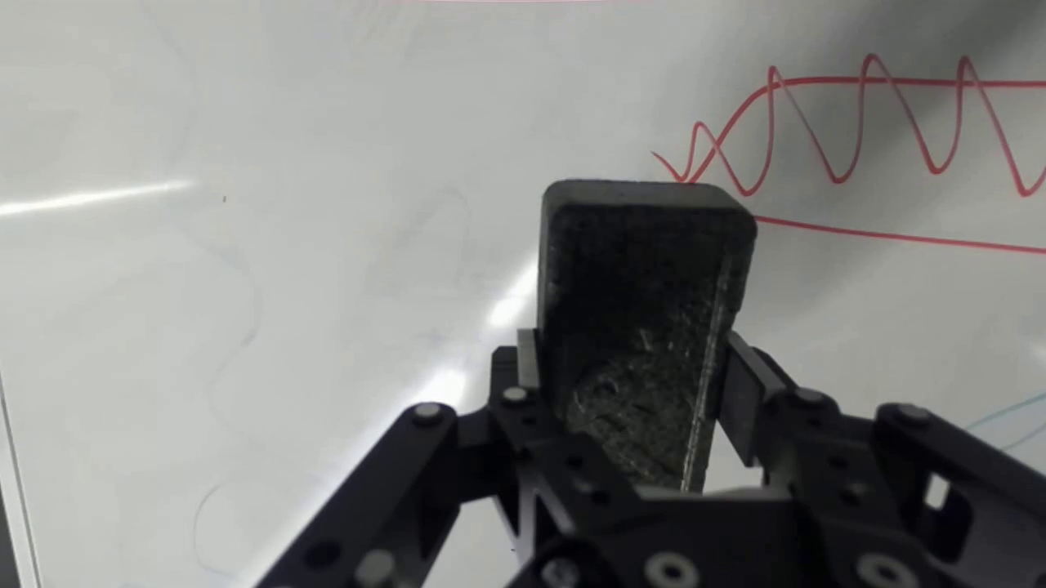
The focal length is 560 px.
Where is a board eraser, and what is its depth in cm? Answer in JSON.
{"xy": [648, 243], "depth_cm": 13.6}
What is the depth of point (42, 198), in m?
0.325
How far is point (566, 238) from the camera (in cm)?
13.6
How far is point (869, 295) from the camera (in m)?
0.233
